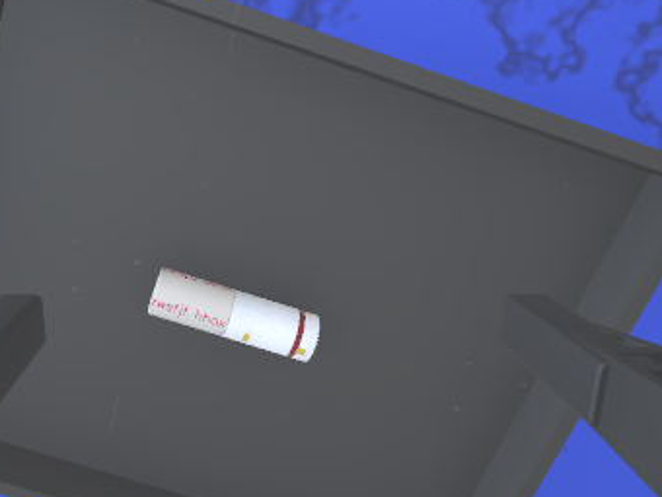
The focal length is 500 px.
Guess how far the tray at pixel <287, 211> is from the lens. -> About 15.0 centimetres.
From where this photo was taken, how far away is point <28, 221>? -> About 13.7 centimetres.
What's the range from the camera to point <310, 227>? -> About 15.3 centimetres.
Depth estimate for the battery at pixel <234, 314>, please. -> About 14.3 centimetres.
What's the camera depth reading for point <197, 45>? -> About 13.0 centimetres.
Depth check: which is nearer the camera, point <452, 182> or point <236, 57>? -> Point <236, 57>.
